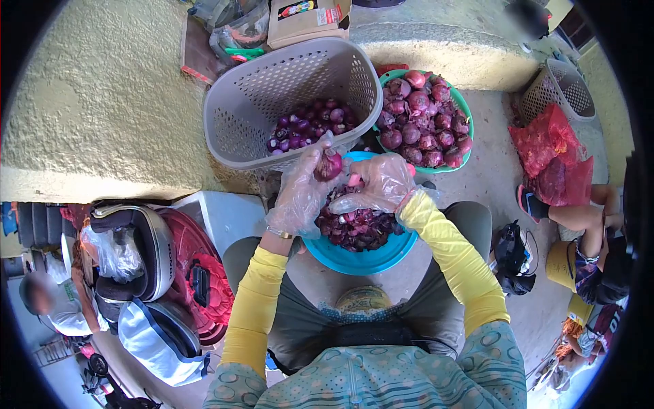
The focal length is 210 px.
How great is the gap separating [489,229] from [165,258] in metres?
0.67

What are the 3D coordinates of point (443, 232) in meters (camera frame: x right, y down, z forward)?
(0.194, 0.043, 0.285)

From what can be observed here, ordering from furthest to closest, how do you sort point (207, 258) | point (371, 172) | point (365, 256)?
point (365, 256) > point (207, 258) > point (371, 172)

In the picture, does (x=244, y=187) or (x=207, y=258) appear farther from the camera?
(x=244, y=187)

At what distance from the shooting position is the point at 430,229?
0.958 feet

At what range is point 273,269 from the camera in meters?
0.33

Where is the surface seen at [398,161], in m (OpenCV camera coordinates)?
(0.126, -0.069, 0.313)

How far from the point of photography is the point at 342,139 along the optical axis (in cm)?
42.7

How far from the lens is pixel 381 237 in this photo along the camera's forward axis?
749 mm

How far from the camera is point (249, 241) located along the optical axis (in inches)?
16.61

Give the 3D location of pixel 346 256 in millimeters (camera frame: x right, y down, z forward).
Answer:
(94, 178, 712)

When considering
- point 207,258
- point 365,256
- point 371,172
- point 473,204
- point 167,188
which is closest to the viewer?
point 371,172

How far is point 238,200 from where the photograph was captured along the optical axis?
70.9cm

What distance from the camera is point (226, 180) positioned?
0.64m

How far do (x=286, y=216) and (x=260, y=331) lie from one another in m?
0.21

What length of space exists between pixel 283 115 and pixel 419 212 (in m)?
0.71

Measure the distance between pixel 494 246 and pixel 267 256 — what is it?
0.91 meters

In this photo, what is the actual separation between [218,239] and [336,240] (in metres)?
0.43

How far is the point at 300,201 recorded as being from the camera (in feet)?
1.02

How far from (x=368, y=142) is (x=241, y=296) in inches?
28.07

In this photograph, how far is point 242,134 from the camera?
0.65 meters

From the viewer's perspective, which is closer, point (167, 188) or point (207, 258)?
point (167, 188)

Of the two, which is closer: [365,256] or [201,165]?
[201,165]
